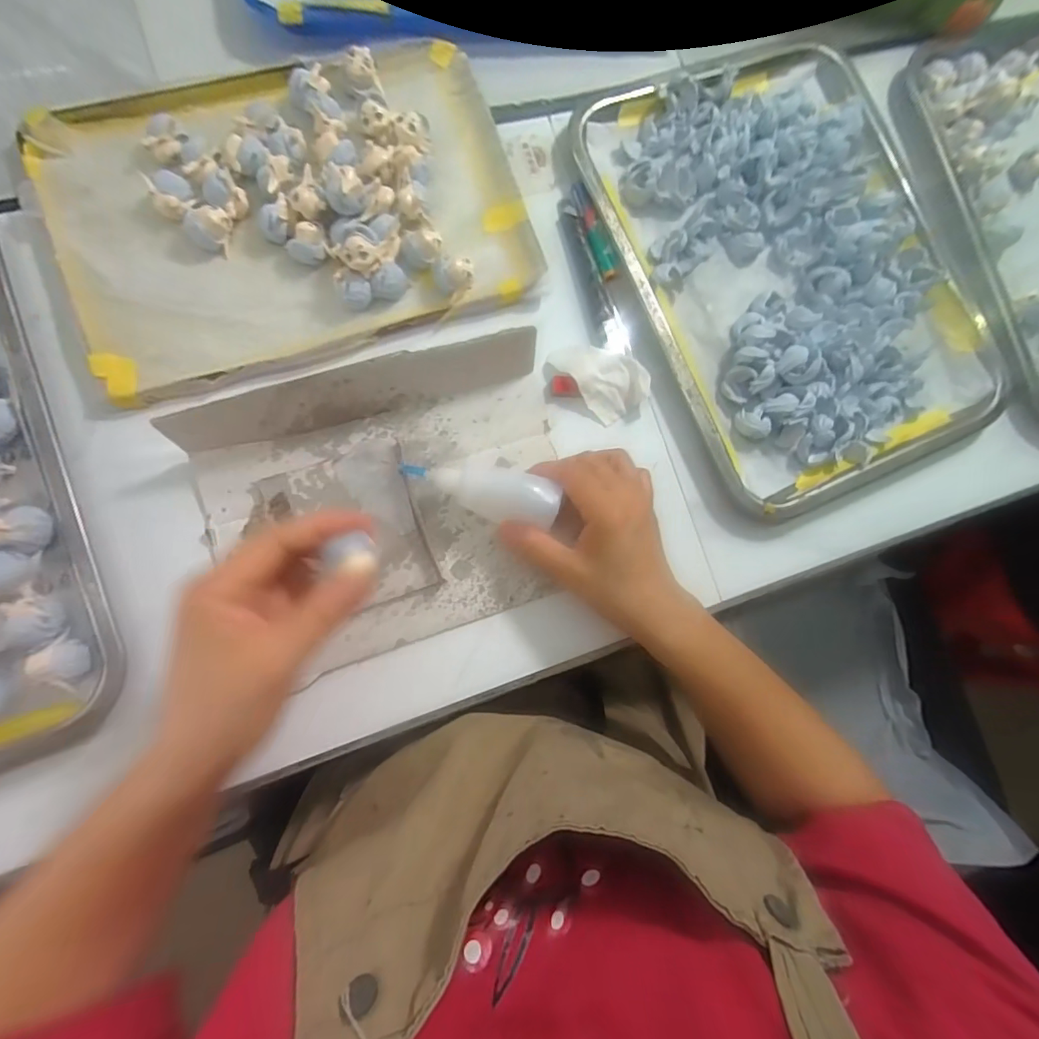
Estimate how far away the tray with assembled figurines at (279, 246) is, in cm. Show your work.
Endpoints: (56, 263), (502, 143)
Actual size ≈ 31.5 cm
Size in the image = √((502 − 56)² + (263 − 143)²) = 462 px
Focal length ≈ 510 px
Distance from the camera = focal length × actual size / size in the image = 510 × 31.5 / 462 = 34.8 cm
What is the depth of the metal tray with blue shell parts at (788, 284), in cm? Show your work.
Endpoints: (693, 70), (883, 477)
Actual size ≈ 34.2 cm
Size in the image = √((883 − 693)² + (477 − 70)²) = 449 px
Distance from the camera = focal length × actual size / size in the image = 510 × 34.2 / 449 = 38.8 cm
